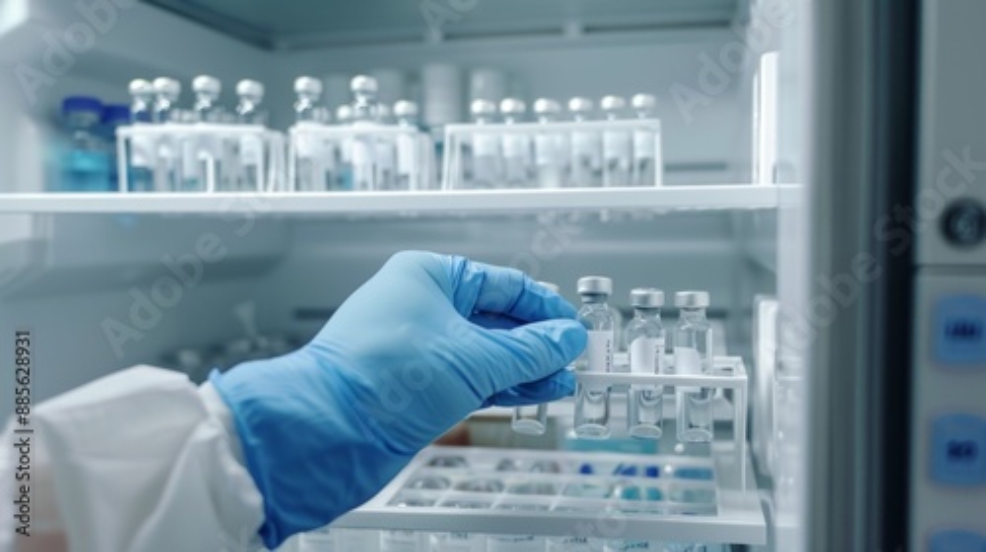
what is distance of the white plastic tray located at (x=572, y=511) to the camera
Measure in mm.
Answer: 712 millimeters
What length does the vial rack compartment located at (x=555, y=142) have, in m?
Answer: 0.132 meters
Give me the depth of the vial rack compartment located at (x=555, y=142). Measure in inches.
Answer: 32.3 inches
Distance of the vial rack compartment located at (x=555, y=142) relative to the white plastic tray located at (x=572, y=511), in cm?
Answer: 23.5 centimeters
